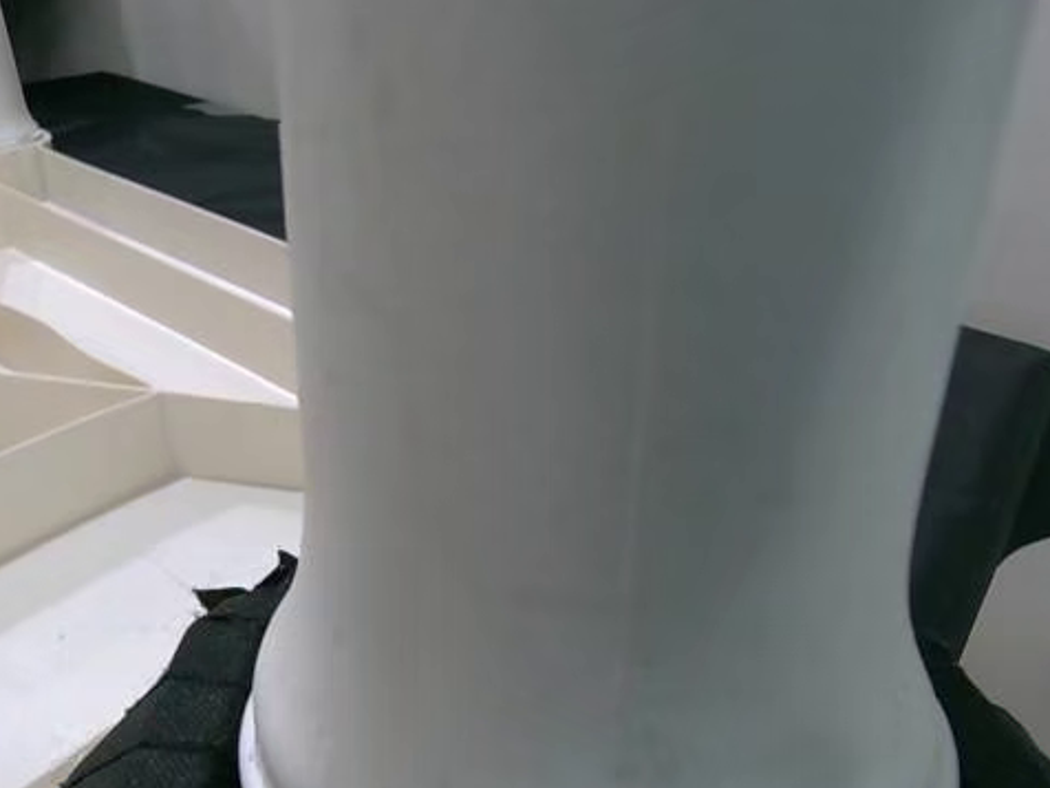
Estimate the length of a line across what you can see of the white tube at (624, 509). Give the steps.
True span: about 4.1 cm
Opposite edges: (308, 495), (912, 523)
Span in pixels = sqrt((912 - 308)^2 + (523 - 495)^2) = 605 px
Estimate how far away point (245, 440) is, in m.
0.316
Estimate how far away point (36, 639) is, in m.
0.254
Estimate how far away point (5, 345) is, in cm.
37.9
